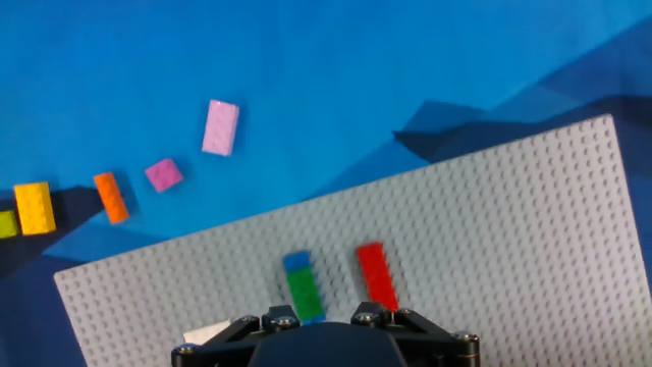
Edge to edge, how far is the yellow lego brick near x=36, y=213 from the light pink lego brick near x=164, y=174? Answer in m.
0.07
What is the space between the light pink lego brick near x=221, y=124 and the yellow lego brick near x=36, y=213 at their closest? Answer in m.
0.10
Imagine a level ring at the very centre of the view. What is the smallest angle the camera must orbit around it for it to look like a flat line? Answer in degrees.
84
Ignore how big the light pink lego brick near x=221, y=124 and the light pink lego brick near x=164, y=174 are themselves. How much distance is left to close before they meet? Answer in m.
0.02
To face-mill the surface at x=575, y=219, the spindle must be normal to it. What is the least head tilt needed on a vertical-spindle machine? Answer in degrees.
1
